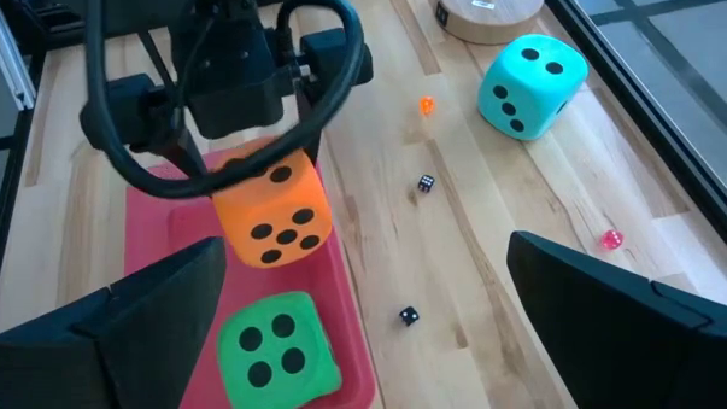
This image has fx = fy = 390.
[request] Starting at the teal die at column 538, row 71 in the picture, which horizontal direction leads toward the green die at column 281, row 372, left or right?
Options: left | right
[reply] left
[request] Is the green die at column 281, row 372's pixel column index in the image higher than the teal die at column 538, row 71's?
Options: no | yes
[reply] no
